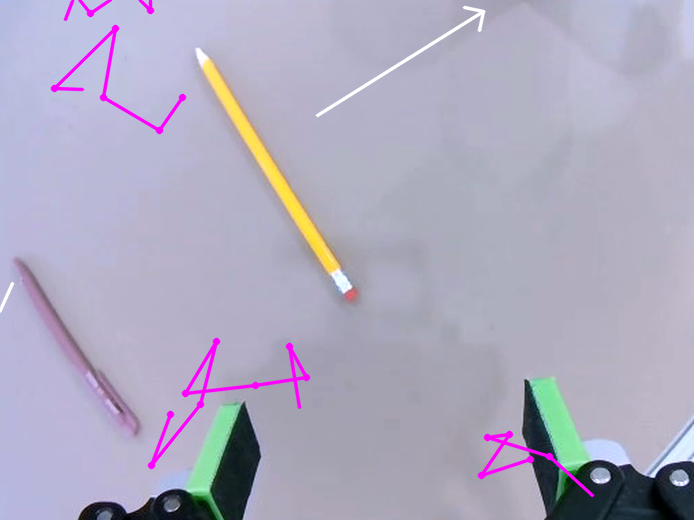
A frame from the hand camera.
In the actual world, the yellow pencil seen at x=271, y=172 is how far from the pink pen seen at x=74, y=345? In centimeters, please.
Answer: 16.8
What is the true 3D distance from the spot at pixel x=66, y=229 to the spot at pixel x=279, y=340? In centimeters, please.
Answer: 16.0
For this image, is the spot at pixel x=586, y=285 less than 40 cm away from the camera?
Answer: Yep
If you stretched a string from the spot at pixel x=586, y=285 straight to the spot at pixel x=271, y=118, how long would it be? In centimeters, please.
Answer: 21.7
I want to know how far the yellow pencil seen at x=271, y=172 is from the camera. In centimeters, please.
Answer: 28.2
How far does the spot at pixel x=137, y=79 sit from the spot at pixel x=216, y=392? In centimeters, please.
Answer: 20.6
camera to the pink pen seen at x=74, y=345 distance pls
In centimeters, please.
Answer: 28.2
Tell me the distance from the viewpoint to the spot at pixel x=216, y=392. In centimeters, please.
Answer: 28.0
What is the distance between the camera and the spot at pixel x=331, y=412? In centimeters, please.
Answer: 27.7
